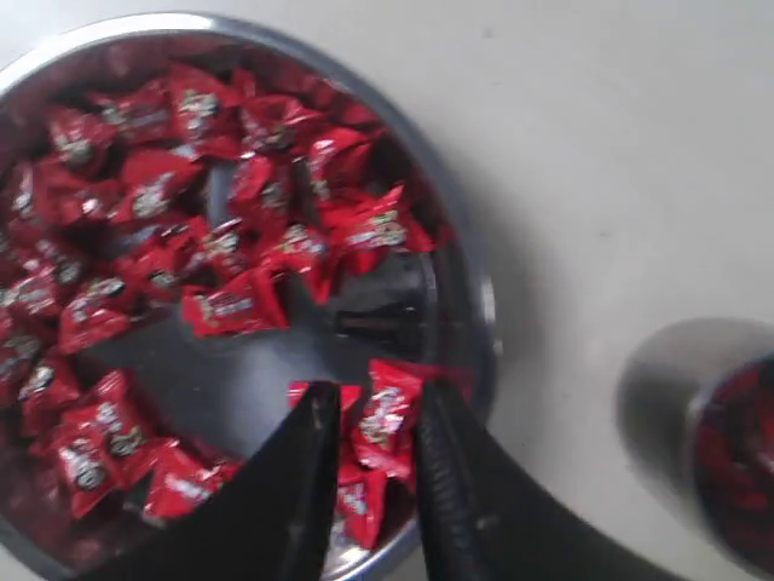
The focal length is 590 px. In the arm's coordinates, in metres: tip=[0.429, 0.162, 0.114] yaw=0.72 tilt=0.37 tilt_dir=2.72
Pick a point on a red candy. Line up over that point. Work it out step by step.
Red candy: pixel (140, 115)
Spot straight below the gripper: (426, 336)
Error right in the picture ≈ -0.116 m
Error up in the picture ≈ 0.087 m
Picture right, in the arm's axes = (cos(yaw), sin(yaw)) = (cos(0.72), sin(0.72)) = (0.752, 0.659)
Picture up, in the arm's axes = (-sin(yaw), cos(yaw)) = (-0.659, 0.752)
Move = error right × picture right + error up × picture up = -0.116 × (0.752, 0.659) + 0.087 × (-0.659, 0.752) = (-0.145, -0.011) m
Goal = tip + move = (0.429, 0.162) + (-0.145, -0.011) = (0.284, 0.151) m
Distance to move = √((-0.145)² + (-0.011)²) = 0.145 m
Already lined up (within 0.02 m)? 0.145 ≥ 0.02, so no
